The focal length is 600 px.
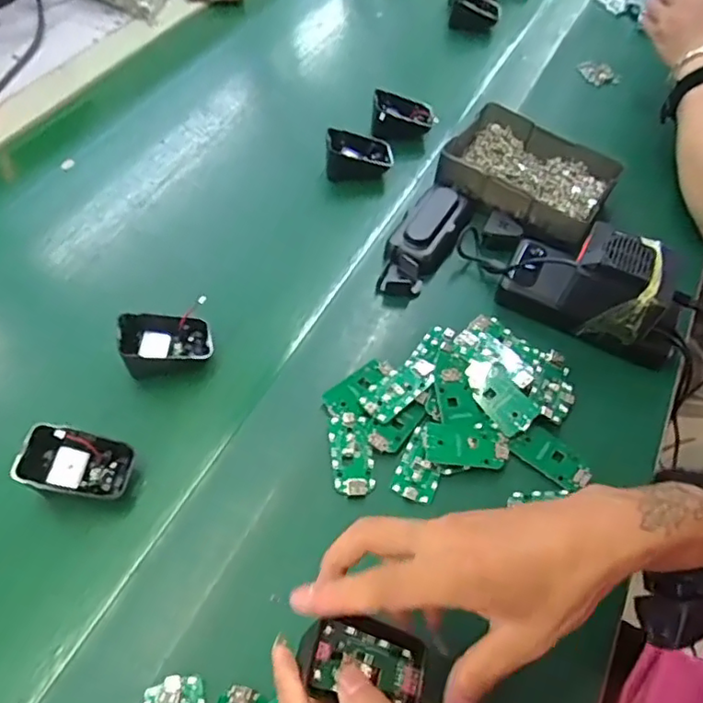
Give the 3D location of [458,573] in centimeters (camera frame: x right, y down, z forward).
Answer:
(5.3, 11.0, 29.0)

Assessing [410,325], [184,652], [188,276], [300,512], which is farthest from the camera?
[188,276]

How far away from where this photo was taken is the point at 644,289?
47.3 cm

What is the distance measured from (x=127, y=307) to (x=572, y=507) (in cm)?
50.3

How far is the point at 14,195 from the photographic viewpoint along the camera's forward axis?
665 millimetres

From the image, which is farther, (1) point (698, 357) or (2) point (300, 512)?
(1) point (698, 357)

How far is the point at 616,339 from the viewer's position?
1.685 ft

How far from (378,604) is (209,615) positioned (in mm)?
143

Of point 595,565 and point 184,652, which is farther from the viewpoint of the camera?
point 184,652

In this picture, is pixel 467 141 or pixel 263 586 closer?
pixel 263 586

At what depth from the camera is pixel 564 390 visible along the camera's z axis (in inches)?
19.08

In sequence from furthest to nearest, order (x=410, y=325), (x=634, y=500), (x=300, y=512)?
(x=410, y=325), (x=300, y=512), (x=634, y=500)

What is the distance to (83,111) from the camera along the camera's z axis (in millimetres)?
698

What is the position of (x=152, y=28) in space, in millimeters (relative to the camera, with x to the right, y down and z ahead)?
(-260, -421, 815)

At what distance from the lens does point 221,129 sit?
2.240 ft

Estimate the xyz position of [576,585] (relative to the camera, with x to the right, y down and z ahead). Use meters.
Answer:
(0.112, 0.117, 0.291)

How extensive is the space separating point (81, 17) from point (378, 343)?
2.090ft

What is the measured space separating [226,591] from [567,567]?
217 mm

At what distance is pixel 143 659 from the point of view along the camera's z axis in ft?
1.160

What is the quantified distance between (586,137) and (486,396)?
519 mm

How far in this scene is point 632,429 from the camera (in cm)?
55.4

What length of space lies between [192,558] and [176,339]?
0.178 m

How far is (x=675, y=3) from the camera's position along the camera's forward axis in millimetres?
712
